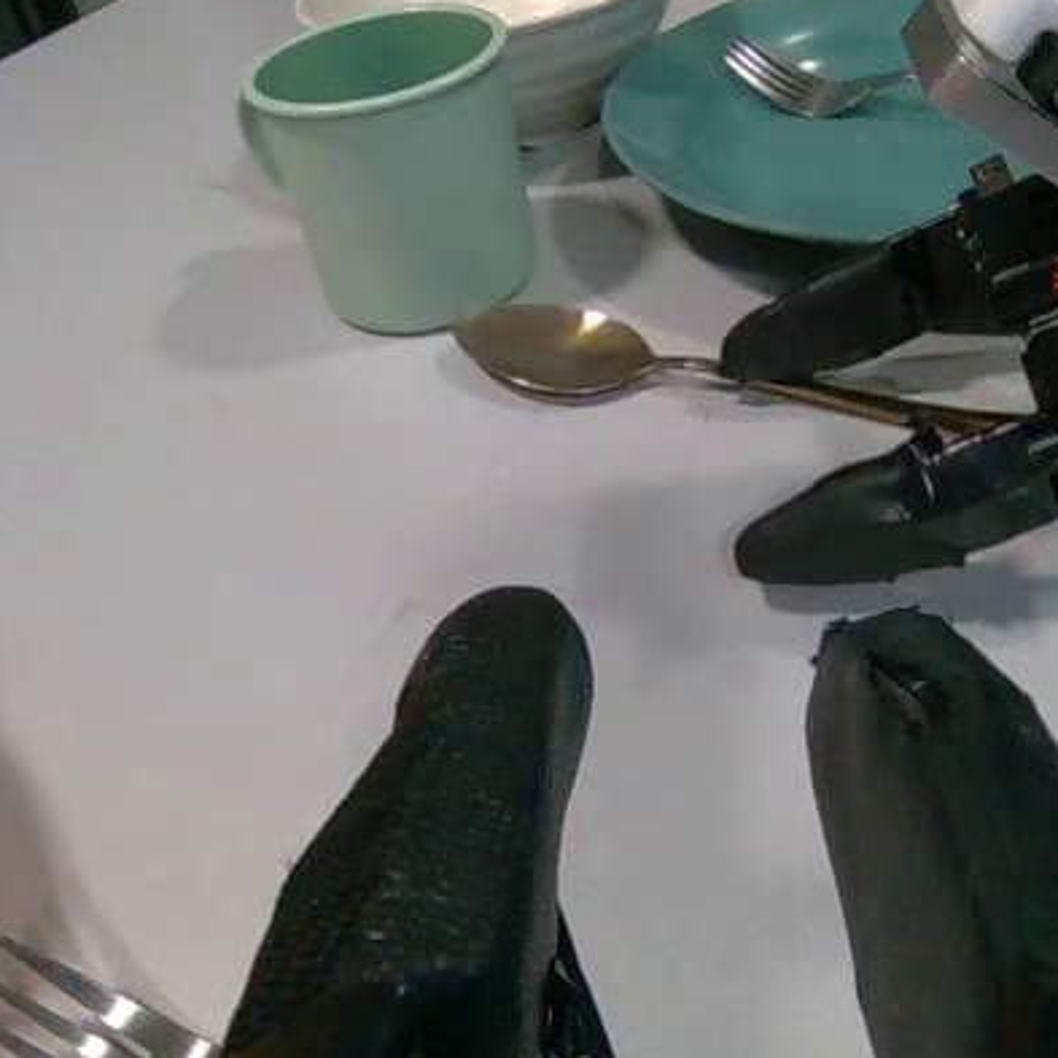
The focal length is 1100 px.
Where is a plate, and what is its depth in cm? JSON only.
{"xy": [857, 176], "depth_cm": 39.0}
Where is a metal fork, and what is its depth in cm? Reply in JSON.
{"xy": [817, 95], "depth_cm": 42.6}
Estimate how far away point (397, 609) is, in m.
0.278
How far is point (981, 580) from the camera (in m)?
0.253
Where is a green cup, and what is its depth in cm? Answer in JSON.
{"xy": [378, 122], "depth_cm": 30.9}
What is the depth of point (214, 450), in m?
0.336
